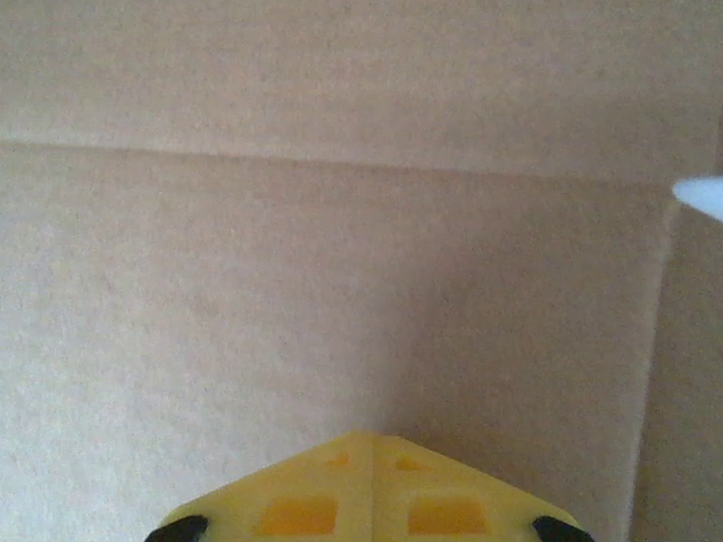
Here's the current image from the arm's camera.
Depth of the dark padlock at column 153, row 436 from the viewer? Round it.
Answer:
I can't tell, because I don't see any dark padlock.
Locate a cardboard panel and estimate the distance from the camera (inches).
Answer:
column 278, row 266, 4 inches
